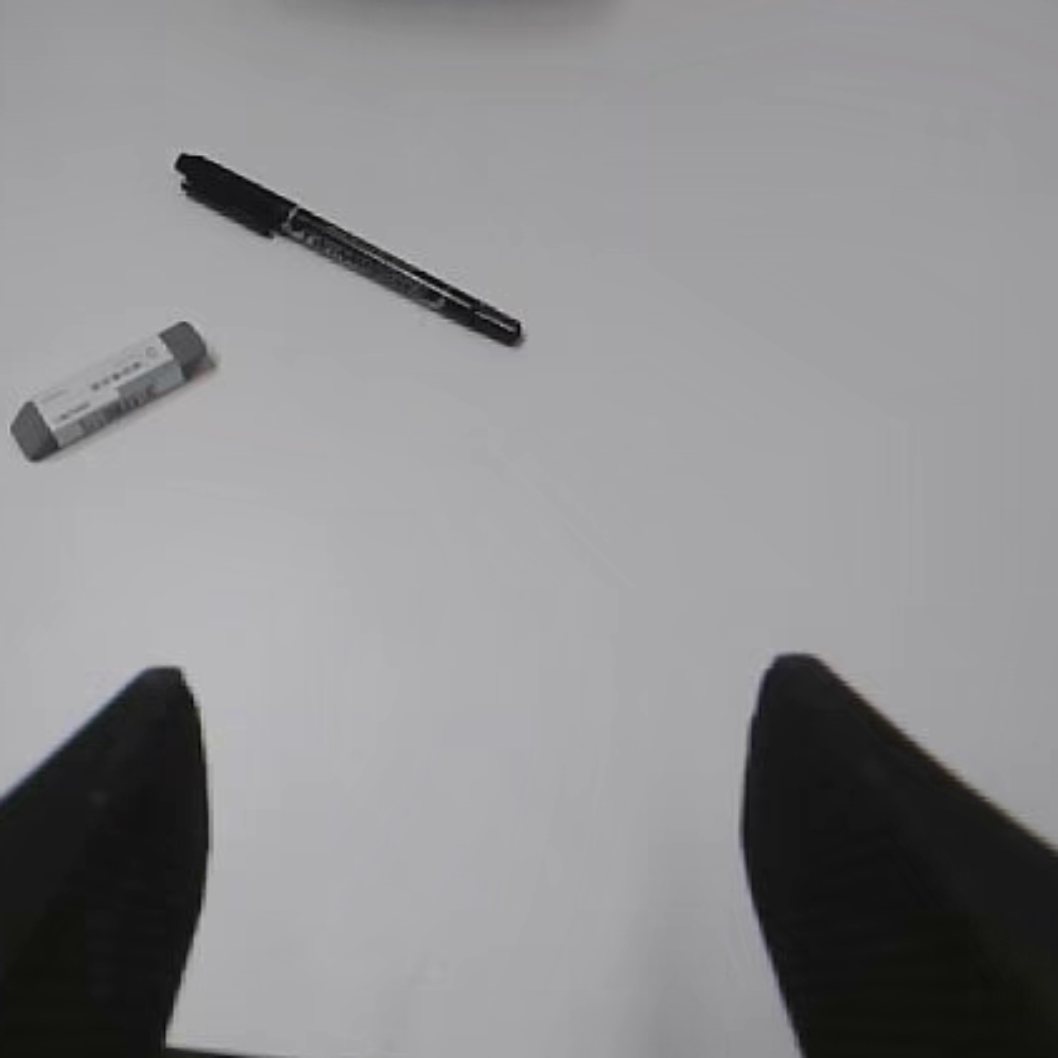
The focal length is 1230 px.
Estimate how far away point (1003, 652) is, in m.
0.358
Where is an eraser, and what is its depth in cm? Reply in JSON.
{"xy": [114, 390], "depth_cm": 38.7}
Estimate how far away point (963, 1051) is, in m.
0.074
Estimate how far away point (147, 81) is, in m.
0.462
